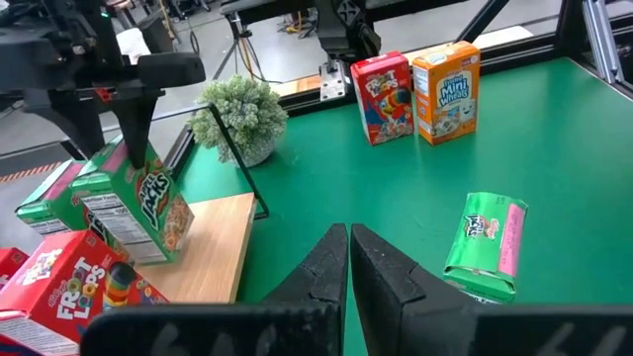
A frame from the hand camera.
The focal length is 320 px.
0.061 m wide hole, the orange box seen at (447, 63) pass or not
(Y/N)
N

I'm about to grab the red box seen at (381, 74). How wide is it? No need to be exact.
0.08 m

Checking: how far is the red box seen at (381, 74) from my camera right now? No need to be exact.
0.43 m

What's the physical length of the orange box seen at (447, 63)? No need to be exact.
0.13 m

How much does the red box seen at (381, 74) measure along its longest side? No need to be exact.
0.12 m

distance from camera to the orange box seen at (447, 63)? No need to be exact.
0.40 m

